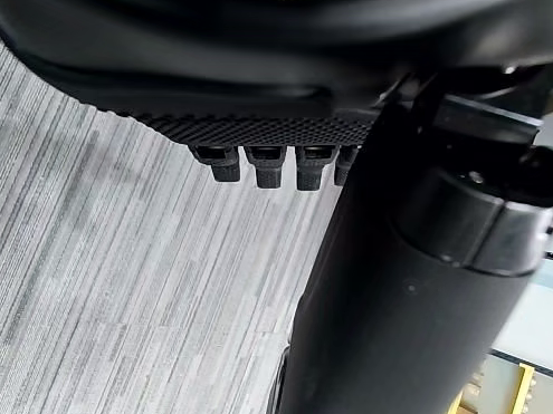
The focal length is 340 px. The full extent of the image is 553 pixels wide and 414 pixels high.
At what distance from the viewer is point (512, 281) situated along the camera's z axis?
57 mm

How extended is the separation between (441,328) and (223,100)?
0.188 ft

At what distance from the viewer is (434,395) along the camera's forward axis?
0.069 meters

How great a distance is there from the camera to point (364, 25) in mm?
45

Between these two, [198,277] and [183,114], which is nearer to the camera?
[183,114]

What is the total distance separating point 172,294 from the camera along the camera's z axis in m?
0.823

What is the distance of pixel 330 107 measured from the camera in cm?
6.0

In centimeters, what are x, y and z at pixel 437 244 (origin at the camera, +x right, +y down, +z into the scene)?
(2.7, 0.6, 5.5)

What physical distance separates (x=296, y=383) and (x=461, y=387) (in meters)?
0.038

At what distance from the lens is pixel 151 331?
801 millimetres

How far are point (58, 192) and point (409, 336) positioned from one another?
0.661 meters

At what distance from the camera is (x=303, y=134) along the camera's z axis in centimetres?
8.5

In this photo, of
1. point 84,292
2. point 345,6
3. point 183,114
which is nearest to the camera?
point 345,6

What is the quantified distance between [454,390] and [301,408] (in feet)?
0.118

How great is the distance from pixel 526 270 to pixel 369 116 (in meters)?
0.039

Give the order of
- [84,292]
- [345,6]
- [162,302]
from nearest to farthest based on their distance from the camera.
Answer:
[345,6] → [84,292] → [162,302]

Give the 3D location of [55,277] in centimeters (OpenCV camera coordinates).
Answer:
(-39.0, 12.5, 61.9)

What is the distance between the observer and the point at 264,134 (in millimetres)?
86

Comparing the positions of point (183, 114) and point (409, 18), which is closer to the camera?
point (409, 18)

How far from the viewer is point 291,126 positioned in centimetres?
7.9

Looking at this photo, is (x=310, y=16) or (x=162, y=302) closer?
(x=310, y=16)

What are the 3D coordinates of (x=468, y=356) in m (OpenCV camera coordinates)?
(0.038, 0.030, 0.065)
